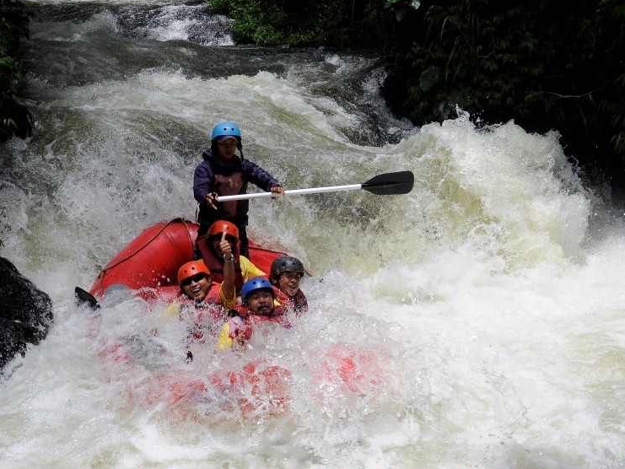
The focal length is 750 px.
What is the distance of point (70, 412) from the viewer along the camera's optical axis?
3.79 metres

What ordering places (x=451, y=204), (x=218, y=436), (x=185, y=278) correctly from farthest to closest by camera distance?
(x=451, y=204), (x=185, y=278), (x=218, y=436)

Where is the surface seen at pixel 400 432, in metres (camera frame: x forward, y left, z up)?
(3.70, -0.43, -0.97)

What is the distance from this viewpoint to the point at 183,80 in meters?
7.93

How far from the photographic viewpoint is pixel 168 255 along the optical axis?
500cm

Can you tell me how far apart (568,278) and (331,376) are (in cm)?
252

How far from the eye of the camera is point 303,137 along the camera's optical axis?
683 cm

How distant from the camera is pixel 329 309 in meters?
4.51

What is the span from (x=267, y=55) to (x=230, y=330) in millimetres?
5740

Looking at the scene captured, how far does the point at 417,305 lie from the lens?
5.23 meters

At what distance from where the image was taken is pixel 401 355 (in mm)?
4183

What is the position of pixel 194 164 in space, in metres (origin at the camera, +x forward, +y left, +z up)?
(6.05, 0.95, 0.56)

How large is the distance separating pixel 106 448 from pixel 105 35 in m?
6.79

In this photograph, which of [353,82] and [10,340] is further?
[353,82]

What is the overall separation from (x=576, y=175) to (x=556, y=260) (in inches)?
52.2

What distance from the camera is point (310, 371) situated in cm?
391

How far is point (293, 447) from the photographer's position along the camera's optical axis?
3.61 metres

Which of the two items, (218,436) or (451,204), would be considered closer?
(218,436)

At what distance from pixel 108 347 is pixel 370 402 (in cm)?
148

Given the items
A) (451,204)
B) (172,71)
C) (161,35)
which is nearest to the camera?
(451,204)

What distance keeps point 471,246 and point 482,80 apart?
2250 mm

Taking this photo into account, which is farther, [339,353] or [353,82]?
[353,82]

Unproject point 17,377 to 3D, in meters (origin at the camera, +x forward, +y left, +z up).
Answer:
(4.14, 1.62, -0.79)
